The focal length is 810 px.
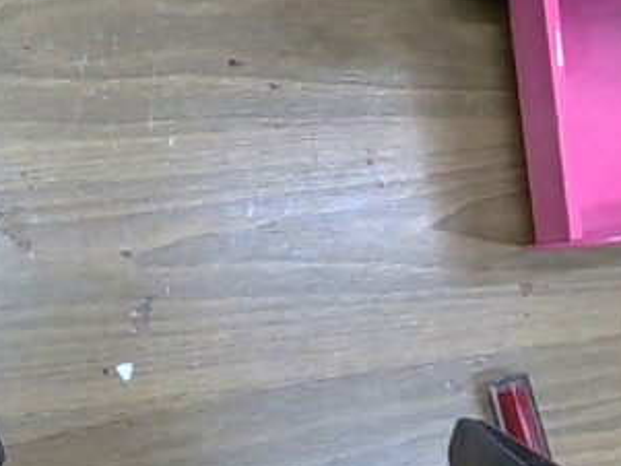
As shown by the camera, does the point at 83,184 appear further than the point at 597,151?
No

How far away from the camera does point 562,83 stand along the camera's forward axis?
24.7cm

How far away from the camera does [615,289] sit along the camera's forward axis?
0.961 ft

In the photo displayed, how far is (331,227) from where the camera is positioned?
261 millimetres

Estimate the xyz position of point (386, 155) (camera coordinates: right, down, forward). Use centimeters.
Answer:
(2.4, -2.4, 27.1)

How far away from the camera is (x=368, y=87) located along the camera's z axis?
272 millimetres

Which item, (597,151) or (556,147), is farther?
(597,151)

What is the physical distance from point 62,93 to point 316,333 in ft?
0.344

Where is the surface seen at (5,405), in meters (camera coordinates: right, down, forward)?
(-0.087, 0.049, 0.220)

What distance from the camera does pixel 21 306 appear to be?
226 mm

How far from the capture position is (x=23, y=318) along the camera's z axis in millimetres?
226

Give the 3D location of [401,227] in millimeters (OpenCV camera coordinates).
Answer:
(29, -1, 269)

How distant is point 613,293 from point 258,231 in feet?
0.432

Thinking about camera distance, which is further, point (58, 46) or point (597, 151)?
point (597, 151)

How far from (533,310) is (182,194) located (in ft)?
0.413

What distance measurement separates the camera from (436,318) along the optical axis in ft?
0.881

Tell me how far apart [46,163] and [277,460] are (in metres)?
0.113

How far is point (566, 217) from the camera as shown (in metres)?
0.247

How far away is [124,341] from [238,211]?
0.053 meters

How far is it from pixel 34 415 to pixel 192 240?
70 mm

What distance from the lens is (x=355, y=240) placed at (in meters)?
0.263
